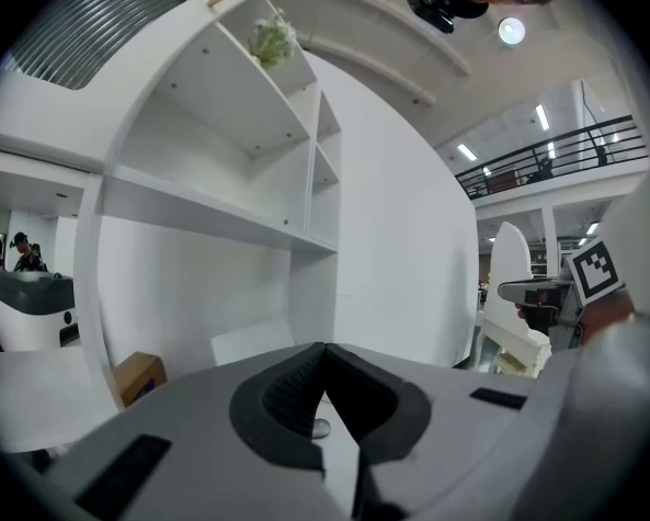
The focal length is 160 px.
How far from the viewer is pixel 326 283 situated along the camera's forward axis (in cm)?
71.4

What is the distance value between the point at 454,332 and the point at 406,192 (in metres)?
1.46

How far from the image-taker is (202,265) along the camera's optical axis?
1.488ft

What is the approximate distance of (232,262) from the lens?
563mm

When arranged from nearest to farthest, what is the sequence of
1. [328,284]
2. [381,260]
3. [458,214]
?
[328,284]
[381,260]
[458,214]

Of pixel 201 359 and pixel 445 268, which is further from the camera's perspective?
pixel 445 268

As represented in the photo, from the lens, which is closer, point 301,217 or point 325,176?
point 301,217

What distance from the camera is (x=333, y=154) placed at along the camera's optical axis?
0.72m

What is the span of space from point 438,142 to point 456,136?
567 mm

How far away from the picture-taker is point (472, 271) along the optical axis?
5.152 feet

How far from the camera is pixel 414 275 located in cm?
109.8

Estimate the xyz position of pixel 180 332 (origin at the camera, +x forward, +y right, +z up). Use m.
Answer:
(0.366, -0.421, -0.211)

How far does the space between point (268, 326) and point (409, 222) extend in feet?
3.60

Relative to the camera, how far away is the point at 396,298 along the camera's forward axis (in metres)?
1.03

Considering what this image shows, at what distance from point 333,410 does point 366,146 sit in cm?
138.0

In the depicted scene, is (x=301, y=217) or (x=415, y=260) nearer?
(x=301, y=217)

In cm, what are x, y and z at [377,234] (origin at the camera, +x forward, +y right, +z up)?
(96.8, 31.7, 15.9)

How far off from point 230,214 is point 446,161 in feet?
20.74

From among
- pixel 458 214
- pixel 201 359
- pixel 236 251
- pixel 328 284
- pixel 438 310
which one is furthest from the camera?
pixel 458 214

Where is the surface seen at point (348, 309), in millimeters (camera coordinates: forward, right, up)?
(915, 131, -281)

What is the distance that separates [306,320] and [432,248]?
1.12m

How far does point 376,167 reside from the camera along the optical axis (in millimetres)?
994

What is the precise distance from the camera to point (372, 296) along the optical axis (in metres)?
0.96
